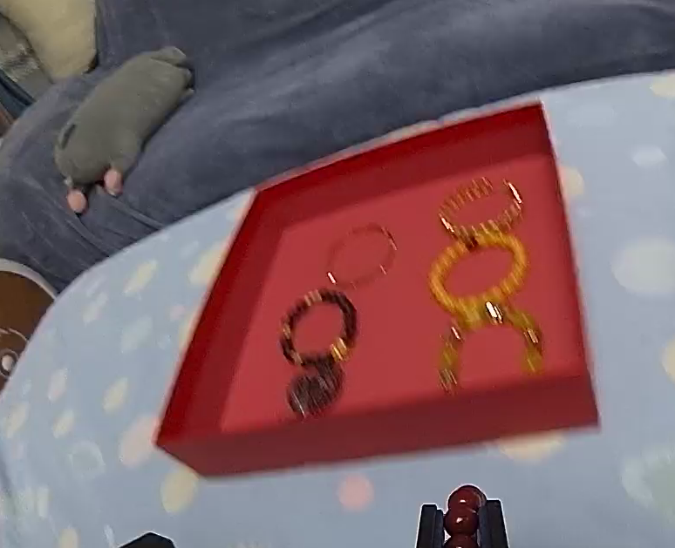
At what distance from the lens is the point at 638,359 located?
0.226 meters

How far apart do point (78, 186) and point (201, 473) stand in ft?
3.633

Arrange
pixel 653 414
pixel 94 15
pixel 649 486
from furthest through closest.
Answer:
pixel 94 15 > pixel 653 414 > pixel 649 486

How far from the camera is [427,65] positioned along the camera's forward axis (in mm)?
853

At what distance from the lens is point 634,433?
0.201 metres

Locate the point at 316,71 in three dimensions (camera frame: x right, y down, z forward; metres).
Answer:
(-0.056, -0.390, 0.995)

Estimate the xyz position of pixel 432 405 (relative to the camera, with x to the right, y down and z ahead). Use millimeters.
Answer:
(39, 55, 217)

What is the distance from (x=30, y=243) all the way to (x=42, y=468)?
3.173ft

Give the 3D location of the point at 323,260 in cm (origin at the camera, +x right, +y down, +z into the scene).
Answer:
(-1.0, -1.0, 41.2)

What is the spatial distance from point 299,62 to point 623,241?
960 millimetres

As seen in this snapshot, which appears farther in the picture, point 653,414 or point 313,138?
point 313,138

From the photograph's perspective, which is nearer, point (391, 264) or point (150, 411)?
point (391, 264)

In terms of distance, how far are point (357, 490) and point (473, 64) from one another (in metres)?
0.756

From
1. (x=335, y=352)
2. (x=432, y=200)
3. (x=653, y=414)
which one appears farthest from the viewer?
(x=432, y=200)

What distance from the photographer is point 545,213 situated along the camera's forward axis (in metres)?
0.331

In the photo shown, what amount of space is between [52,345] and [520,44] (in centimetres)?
80.1

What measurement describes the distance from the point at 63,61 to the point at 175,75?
65.4cm

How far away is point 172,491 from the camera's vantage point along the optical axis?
1.070 ft

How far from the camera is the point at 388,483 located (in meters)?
0.249

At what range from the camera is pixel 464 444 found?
9.35 inches

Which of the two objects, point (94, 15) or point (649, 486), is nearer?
point (649, 486)

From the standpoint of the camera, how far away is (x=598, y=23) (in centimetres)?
73.1

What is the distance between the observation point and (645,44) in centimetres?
71.2
